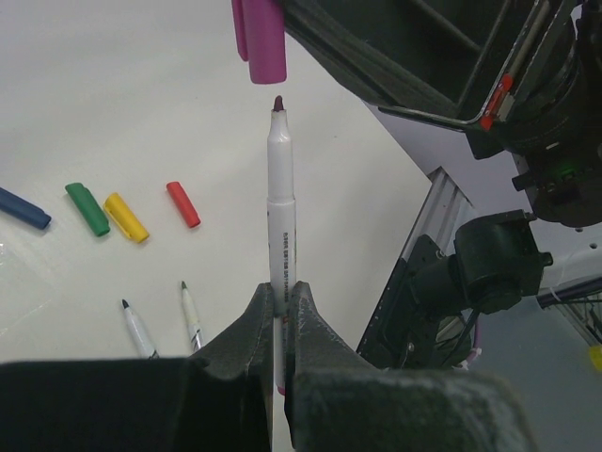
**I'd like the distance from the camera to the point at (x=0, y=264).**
0.223 m

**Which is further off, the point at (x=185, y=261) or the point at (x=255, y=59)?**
the point at (x=185, y=261)

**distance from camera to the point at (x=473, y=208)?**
0.675 m

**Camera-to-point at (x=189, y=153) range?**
0.346 m

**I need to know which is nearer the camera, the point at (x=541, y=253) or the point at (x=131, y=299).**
the point at (x=131, y=299)

